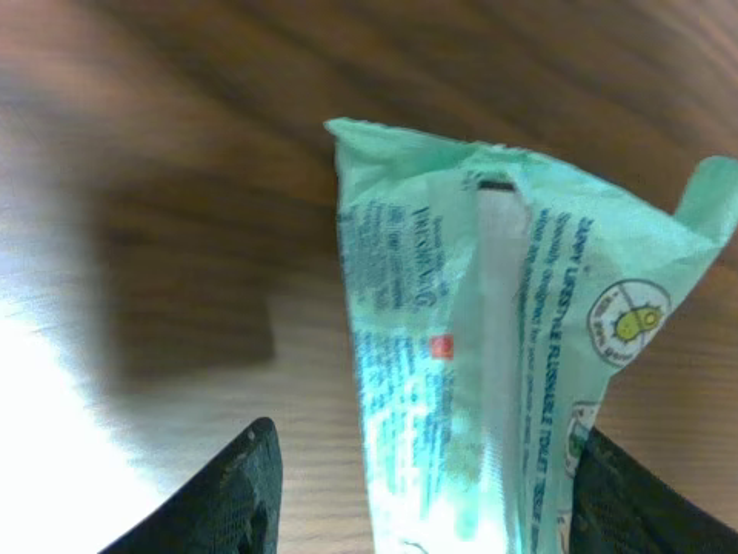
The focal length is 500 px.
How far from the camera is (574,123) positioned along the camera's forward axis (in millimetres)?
136

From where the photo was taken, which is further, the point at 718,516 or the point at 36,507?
the point at 718,516

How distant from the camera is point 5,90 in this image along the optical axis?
8.7 centimetres

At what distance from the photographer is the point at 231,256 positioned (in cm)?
10.8

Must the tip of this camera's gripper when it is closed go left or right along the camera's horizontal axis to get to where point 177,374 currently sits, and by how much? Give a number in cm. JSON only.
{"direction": "left", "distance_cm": 4.6}

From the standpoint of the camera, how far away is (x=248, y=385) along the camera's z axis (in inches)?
4.53

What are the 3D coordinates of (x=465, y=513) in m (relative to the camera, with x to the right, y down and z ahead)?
(0.018, 0.044, 0.092)

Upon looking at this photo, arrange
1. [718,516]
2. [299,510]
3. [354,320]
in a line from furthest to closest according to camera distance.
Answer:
[718,516] → [299,510] → [354,320]

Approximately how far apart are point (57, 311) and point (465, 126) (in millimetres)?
97

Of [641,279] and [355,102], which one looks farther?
[355,102]

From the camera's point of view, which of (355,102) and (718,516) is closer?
(355,102)

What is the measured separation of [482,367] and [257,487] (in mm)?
43

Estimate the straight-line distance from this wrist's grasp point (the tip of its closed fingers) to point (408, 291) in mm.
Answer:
32

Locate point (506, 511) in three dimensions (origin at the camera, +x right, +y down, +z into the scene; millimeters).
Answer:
(25, 42, 88)

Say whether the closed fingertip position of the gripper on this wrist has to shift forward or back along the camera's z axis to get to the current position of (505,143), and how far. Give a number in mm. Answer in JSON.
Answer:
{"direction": "forward", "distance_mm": 33}

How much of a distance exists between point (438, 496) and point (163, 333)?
64 millimetres

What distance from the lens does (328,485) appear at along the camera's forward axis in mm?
129

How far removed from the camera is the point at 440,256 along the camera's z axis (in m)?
0.09

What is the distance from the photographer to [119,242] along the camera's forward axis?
0.10 meters

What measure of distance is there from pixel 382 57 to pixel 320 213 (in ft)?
0.12

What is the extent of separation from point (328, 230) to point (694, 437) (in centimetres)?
17.7

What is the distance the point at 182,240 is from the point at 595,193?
8.1cm

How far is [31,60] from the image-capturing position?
0.09m

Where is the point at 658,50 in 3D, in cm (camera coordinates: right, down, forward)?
(8.7, -6.8, 14.3)

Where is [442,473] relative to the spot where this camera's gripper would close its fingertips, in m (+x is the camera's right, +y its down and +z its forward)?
(0.008, 0.003, -0.001)

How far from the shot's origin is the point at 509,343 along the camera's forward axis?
0.288 ft

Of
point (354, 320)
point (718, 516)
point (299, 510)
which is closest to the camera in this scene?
point (354, 320)
